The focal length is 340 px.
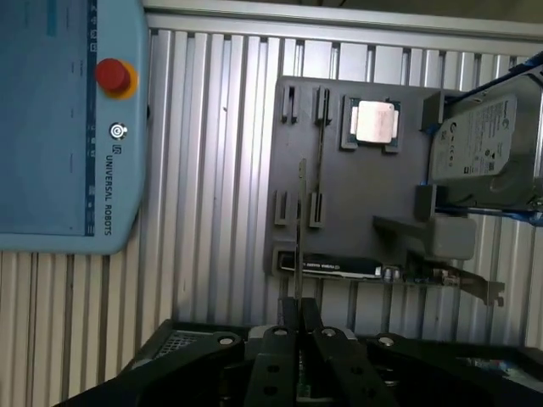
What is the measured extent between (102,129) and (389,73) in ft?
1.013

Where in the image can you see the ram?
(299, 246)

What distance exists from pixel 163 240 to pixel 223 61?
210mm

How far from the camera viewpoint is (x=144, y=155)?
1.096 ft

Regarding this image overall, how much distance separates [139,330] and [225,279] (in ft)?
0.365

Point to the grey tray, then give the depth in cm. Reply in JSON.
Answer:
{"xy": [357, 213], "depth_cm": 36.4}

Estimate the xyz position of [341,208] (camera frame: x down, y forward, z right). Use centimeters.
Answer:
(0.1, 36.4, 7.7)

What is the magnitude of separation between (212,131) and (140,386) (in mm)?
319

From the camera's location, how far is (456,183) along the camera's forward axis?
30.7cm

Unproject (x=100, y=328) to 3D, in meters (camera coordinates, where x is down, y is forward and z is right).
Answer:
(0.137, 0.374, -0.192)

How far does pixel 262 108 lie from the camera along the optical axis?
14.55 inches

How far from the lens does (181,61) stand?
0.366 metres

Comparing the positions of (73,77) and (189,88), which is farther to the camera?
(189,88)

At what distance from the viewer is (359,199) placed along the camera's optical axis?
364 millimetres

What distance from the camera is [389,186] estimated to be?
364 millimetres

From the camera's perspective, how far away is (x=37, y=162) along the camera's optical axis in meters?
0.332

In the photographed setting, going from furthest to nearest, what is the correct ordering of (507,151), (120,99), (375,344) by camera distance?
1. (120,99)
2. (507,151)
3. (375,344)

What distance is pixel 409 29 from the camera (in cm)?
37.1

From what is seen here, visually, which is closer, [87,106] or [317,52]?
[87,106]
